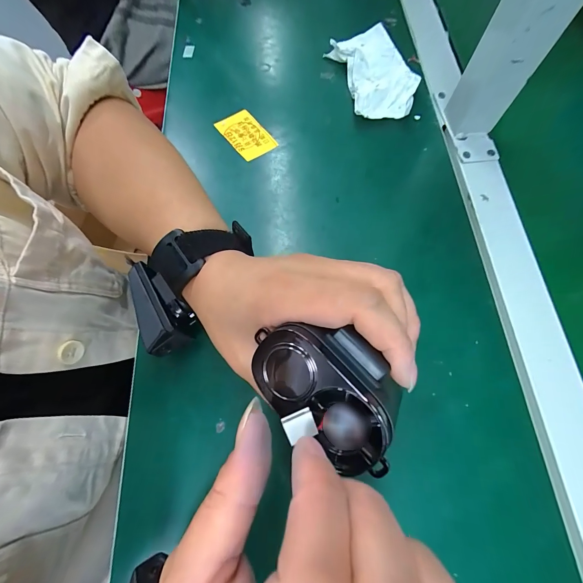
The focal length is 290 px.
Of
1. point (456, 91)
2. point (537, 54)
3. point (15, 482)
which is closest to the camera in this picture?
point (15, 482)

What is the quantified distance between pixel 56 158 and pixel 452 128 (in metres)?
0.362

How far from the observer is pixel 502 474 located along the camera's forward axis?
20.8 cm

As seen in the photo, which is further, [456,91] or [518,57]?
[456,91]

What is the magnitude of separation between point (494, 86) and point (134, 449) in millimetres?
426

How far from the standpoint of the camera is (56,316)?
7.06 inches

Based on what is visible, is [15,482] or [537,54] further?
[537,54]

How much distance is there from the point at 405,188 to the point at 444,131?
3.39 inches

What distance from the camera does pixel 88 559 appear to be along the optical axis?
0.246m

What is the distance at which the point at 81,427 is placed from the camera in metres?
0.179

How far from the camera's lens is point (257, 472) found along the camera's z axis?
0.107 meters

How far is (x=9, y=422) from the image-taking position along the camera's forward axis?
14.9 centimetres

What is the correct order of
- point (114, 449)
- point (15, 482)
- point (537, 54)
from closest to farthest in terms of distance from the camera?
point (15, 482) < point (114, 449) < point (537, 54)

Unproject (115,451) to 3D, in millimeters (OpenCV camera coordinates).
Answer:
(-124, 113, 206)

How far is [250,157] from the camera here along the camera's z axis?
11.90 inches

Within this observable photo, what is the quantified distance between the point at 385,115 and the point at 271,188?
14.8 cm

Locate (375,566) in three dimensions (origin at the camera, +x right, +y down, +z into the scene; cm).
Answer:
(2.2, 7.1, 7.5)

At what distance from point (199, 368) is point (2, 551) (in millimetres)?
128

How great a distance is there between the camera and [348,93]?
0.328 metres

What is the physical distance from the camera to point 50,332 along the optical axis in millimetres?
177

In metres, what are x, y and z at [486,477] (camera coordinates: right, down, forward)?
(0.137, 0.131, 0.206)

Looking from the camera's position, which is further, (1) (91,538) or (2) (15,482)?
(1) (91,538)
